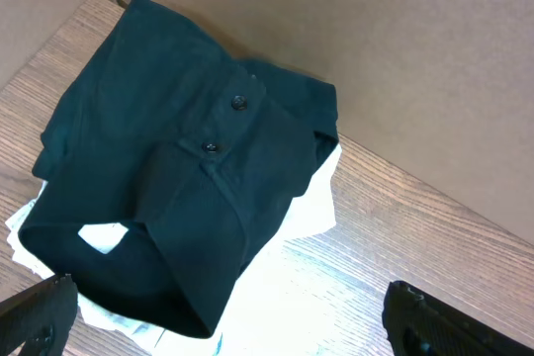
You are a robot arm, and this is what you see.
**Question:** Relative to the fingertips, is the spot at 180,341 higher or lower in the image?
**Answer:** lower

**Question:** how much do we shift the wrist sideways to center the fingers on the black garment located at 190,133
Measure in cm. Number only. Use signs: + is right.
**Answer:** -2.9

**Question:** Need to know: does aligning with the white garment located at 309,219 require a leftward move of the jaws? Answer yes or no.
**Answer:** no

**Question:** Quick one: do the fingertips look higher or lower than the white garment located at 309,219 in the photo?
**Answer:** lower

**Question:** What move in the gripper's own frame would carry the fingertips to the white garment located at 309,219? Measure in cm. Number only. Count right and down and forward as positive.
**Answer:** (7.9, 11.0, 20.8)

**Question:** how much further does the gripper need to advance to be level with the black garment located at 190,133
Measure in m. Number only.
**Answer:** 0.142

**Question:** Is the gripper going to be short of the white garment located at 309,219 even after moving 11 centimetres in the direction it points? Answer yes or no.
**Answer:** yes

